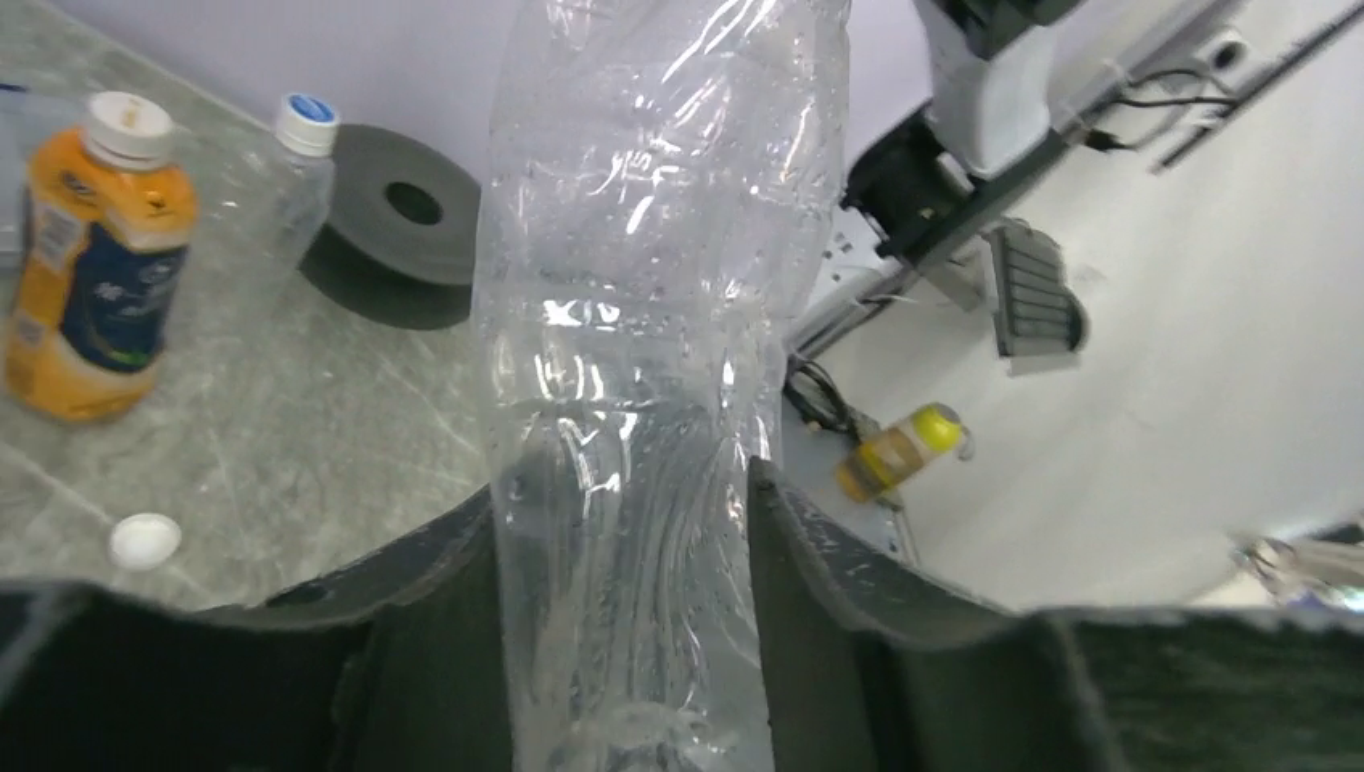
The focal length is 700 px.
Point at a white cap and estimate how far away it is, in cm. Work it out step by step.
Pixel: (304, 121)
Endpoints: (299, 154), (314, 98)
Apparent span = √((314 − 299)² + (154 − 98)²) = 58 px
True span ≈ 3.4 cm
Distance from the camera = focal length × true span / apparent span = 700 × 3.4 / 58 = 41.0 cm
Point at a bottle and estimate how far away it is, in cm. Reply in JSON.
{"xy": [111, 193], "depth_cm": 31.3}
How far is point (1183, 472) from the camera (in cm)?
153.1
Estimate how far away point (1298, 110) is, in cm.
95.0
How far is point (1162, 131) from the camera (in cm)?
65.1
